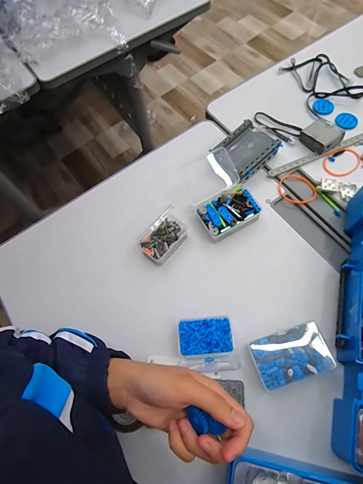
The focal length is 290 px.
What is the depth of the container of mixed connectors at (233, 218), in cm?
47.2
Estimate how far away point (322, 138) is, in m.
0.507
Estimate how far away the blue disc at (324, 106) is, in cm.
55.9
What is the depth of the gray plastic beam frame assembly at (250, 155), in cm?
51.2
